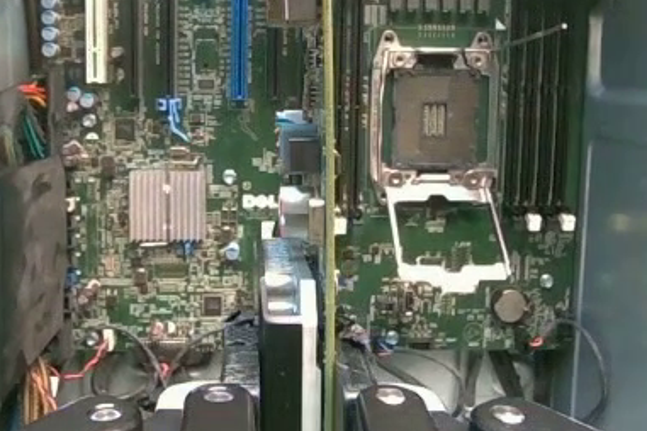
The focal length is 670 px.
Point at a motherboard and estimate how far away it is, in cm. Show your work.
Location: (187, 136)
Opposite edges: (59, 118), (581, 86)
Span in pixels = √((581 - 59)² + (118 - 86)²) = 523 px
Physical span ≈ 31.0 cm
Depth = focal length × physical span / span in pixels = 670 × 31.0 / 523 = 39.7 cm
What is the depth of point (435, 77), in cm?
39.5
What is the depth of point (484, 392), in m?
0.43
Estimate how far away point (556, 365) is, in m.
0.42
